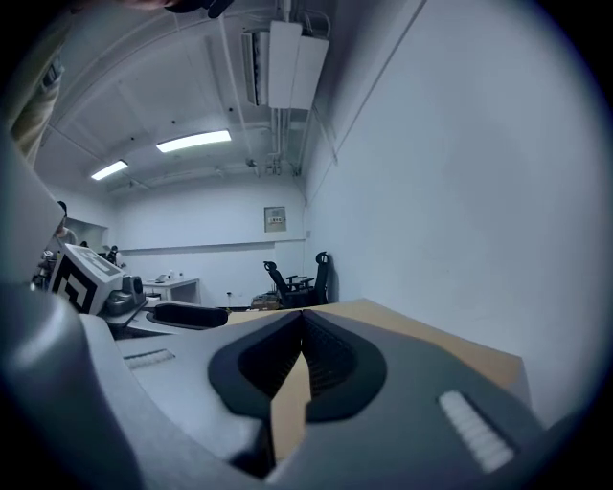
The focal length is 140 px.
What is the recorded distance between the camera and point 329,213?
170.1cm

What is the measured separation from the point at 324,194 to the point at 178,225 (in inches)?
126.24

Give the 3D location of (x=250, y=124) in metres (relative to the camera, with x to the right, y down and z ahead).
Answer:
(-0.821, -1.832, 1.832)

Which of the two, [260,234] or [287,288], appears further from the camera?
[260,234]

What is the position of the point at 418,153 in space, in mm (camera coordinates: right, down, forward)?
(513, -396, 489)

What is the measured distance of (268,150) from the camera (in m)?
2.53

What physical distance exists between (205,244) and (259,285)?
144.7cm

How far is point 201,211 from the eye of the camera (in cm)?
278.2

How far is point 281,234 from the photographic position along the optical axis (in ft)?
9.75

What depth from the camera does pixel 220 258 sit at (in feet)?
9.30

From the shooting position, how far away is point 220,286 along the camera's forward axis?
9.114ft

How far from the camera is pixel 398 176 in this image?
0.63 metres

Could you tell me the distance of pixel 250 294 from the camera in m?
2.85

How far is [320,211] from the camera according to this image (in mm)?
2078

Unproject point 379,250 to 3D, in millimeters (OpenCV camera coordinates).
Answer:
(481, 52, 851)

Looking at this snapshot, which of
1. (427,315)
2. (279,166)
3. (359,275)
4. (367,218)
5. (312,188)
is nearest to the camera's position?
(427,315)

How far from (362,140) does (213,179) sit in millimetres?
3257

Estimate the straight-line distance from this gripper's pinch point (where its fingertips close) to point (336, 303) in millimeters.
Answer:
976

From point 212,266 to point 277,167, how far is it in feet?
8.27

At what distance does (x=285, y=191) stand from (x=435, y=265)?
300.2 cm

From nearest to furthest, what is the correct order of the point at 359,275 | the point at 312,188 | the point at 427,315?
1. the point at 427,315
2. the point at 359,275
3. the point at 312,188

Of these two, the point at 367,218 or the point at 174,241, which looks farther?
the point at 174,241

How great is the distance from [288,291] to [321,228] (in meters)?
1.08

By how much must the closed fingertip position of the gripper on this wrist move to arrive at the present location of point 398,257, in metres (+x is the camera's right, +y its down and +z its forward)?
(0.513, 0.031, 0.579)

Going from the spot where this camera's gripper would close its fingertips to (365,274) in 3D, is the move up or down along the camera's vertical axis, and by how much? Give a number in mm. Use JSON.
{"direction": "down", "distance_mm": 188}

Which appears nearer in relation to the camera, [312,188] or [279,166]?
[312,188]

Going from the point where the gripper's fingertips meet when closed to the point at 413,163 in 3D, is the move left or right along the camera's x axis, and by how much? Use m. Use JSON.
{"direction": "right", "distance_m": 0.515}
